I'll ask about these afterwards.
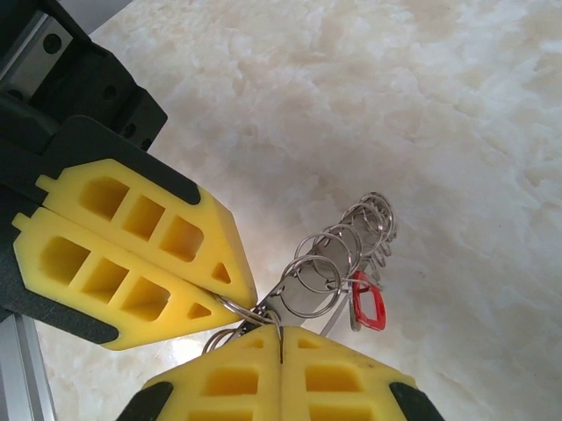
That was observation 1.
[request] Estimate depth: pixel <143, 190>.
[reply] Close to 3.7 inches.
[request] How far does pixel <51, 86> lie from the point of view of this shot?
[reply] 4.4 inches from the camera.
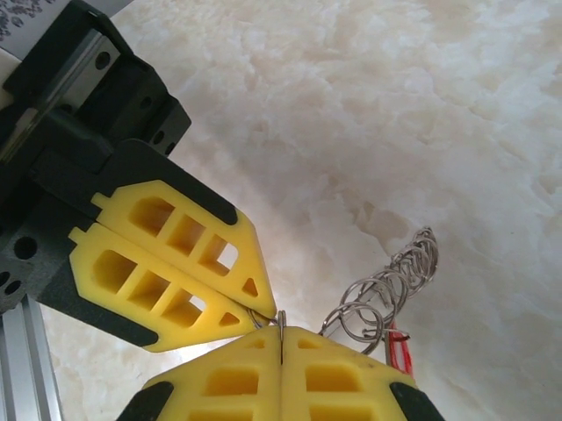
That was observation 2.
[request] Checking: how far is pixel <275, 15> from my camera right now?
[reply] About 15.4 inches.
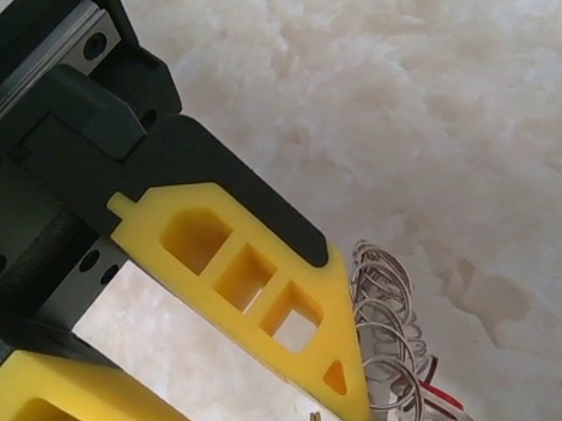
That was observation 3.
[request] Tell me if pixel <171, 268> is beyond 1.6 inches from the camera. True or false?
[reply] true
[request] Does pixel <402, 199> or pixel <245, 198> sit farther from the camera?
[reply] Pixel <402, 199> lies farther out.
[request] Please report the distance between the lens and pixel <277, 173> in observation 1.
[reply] Its depth is about 11.7 inches.
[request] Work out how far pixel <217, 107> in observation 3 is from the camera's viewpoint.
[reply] 14.7 inches from the camera.
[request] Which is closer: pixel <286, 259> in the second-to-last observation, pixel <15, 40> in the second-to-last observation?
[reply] Pixel <286, 259> in the second-to-last observation is nearer.
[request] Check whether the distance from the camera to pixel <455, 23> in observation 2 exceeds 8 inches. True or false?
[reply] true
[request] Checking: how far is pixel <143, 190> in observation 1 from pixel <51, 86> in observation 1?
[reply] It comes to 2.1 inches.
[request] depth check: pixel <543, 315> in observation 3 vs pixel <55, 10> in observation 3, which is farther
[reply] Pixel <543, 315> in observation 3 is further away.
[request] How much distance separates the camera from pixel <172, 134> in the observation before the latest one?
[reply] It's about 6.0 inches away.
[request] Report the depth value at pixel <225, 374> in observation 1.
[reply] About 2.8 inches.
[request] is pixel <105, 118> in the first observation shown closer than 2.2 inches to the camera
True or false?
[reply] false
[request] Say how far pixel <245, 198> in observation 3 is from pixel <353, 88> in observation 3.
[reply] About 9.9 inches.
